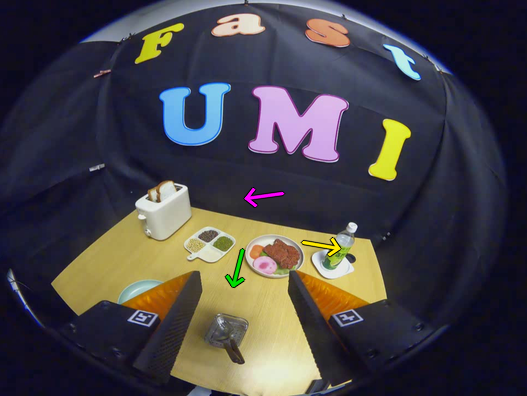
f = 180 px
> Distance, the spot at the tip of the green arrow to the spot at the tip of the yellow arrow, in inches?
13.2 in or so.
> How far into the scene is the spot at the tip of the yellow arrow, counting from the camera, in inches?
18.9 in or so.
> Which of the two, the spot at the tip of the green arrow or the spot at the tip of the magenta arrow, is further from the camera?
Probably the spot at the tip of the magenta arrow.
